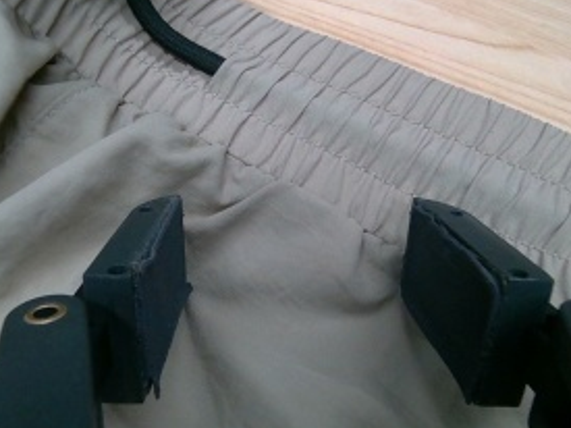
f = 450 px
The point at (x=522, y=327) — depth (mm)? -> around 72 mm
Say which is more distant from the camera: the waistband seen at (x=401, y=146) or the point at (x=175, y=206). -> the waistband seen at (x=401, y=146)
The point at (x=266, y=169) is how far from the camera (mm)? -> around 128 mm
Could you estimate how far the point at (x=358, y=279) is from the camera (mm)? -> around 106 mm
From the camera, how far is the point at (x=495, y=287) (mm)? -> around 72 mm
